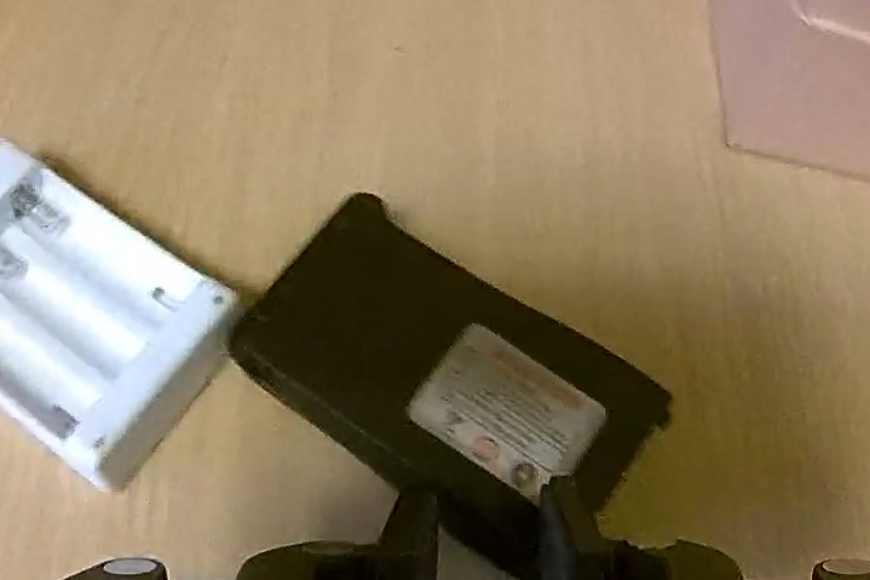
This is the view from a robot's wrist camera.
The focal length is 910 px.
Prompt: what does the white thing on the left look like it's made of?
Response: hard plastic

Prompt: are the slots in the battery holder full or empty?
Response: empty

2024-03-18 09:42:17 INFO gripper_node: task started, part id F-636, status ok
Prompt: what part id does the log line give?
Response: the part id in the log is F-636.

Prompt: Jaw opening for the flat black battery pack at (447, 367)? Report lengths in centimeters. Leave out the unit.
Response: 4.8

Prompt: Distance from camera: which is greater, the white ribbed plastic battery holder at (53, 313) or the wood-grain bench at (362, 22)?
Response: wood-grain bench

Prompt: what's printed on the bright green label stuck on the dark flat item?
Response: the label isn't green, it's a whitish one with small print too blurry to read.

